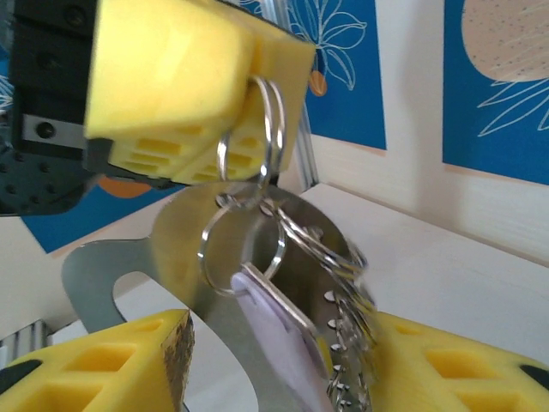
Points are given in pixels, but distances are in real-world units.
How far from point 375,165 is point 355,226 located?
145mm

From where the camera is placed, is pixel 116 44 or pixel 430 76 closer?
pixel 116 44

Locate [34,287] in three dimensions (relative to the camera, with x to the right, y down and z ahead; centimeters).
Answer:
(-47.7, 16.4, 66.8)

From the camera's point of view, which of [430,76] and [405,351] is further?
[430,76]

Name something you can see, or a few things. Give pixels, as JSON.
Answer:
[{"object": "toothed fringe", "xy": [345, 352]}, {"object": "keyring", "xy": [184, 249]}, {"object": "small wire ring", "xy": [258, 129]}]

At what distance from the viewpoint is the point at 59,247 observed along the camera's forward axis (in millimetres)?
669

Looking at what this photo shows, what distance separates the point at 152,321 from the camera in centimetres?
8.2

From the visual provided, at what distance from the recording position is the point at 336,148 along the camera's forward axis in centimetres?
83.2

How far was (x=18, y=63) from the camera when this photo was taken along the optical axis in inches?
4.43

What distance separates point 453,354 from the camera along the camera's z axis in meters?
0.070

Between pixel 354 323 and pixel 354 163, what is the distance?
0.755 meters

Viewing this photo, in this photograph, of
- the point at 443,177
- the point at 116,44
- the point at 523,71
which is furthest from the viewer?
the point at 443,177

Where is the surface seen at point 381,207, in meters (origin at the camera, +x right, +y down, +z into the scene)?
(0.244, 0.003, 0.759)

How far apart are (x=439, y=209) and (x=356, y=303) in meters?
0.652

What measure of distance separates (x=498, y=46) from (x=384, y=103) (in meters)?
0.219

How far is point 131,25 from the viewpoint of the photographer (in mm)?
61

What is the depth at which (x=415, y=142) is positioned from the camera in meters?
0.632

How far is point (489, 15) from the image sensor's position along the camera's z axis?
44.5cm
